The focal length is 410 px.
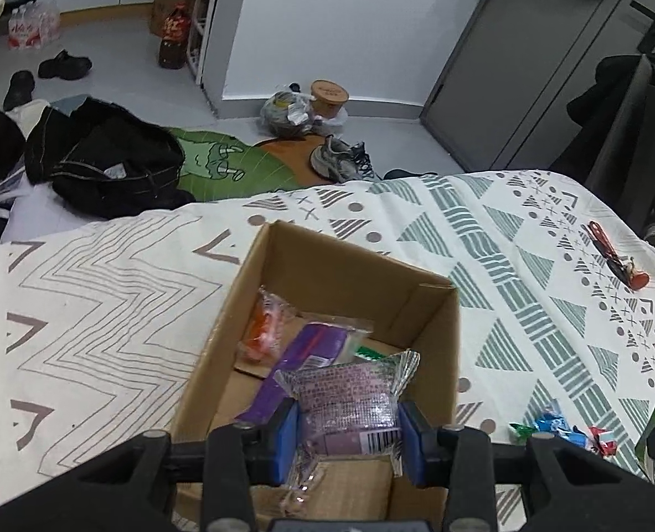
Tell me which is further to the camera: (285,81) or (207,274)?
(285,81)

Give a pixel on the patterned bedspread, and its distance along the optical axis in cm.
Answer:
(519,274), 49.6 cm

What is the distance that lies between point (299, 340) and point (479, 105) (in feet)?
4.966

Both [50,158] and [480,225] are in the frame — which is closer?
[480,225]

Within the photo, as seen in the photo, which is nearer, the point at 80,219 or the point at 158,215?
the point at 158,215

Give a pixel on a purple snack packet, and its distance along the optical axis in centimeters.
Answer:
(348, 407), 13.3 centimeters

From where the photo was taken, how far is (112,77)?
1.359 meters

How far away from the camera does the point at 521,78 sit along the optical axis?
4.242 ft

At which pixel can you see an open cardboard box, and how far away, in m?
(428, 329), 0.322 m

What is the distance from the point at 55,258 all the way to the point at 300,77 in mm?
1252

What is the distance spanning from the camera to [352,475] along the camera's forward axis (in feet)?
0.906

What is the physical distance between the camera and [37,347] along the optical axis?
0.268 m

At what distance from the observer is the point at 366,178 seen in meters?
1.189

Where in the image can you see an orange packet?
[264, 329]

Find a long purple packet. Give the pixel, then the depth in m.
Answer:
(311, 354), 0.296 m

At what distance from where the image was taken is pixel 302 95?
4.265 feet

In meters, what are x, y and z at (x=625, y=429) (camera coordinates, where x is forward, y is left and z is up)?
(0.370, -0.359, -0.187)

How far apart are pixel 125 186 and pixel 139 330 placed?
57.2 centimetres

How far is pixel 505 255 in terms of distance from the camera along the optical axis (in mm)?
514

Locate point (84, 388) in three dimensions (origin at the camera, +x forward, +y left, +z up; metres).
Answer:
(0.261, 0.184, -0.087)

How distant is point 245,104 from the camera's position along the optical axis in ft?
4.377

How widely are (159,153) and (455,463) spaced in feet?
3.366

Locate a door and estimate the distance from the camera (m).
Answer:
(548, 52), 1.165 m
